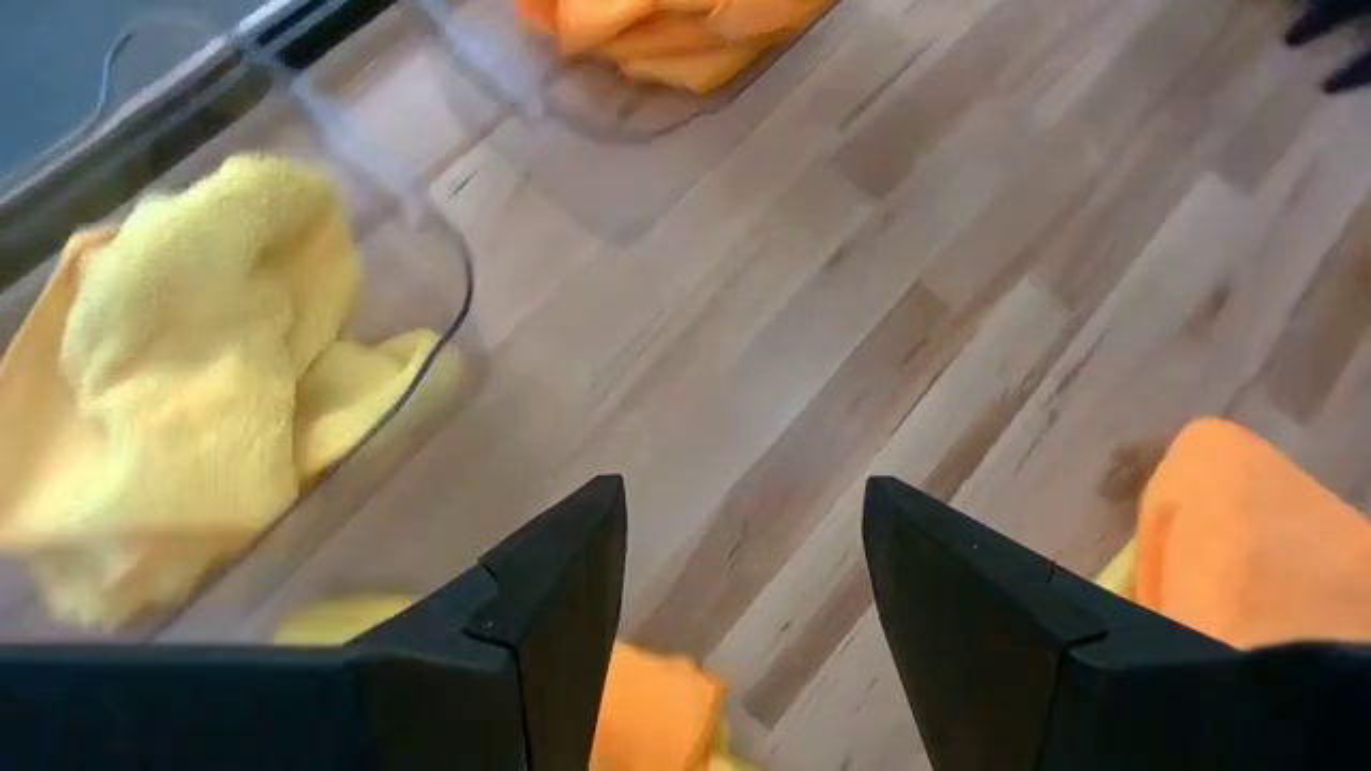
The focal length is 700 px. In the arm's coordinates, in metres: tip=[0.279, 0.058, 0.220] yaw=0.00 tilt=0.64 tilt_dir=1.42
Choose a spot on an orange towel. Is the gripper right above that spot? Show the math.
Orange towel: pixel (1254, 545)
Spot straight below the gripper: (660, 565)
Gap right in the picture ≈ 0.274 m
Gap up in the picture ≈ 0.006 m
Picture right, in the arm's axes = (cos(yaw), sin(yaw)) = (cos(0.00), sin(0.00)) = (1.000, 0.000)
Picture up, in the arm's axes = (-sin(yaw), cos(yaw)) = (0.000, 1.000)
Move = gap right * picture right + gap up * picture up = 0.274 * (1.000, 0.000) + 0.006 * (0.000, 1.000) = (0.274, 0.006) m
Goal = tip + move = (0.279, 0.058) + (0.274, 0.006) = (0.553, 0.064) m
Distance to move = sqrt(0.274^2 + 0.006^2) = 0.274 m
Lined up (within 0.02 m)? 0.274 >= 0.02, so no
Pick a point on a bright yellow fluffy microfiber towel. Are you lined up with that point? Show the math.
Bright yellow fluffy microfiber towel: pixel (193, 392)
Spot straight below the gripper: (660, 565)
Gap right in the picture ≈ -0.188 m
Gap up in the picture ≈ 0.063 m
Picture right, in the arm's axes = (cos(yaw), sin(yaw)) = (cos(0.00), sin(0.00)) = (1.000, 0.000)
Picture up, in the arm's axes = (-sin(yaw), cos(yaw)) = (0.000, 1.000)
Move = gap right * picture right + gap up * picture up = -0.188 * (1.000, 0.000) + 0.063 * (0.000, 1.000) = (-0.188, 0.063) m
Goal = tip + move = (0.279, 0.058) + (-0.188, 0.063) = (0.091, 0.121) m
Distance to move = sqrt((-0.188)^2 + 0.063^2) = 0.198 m
Lined up (within 0.02 m)? 0.198 >= 0.02, so no
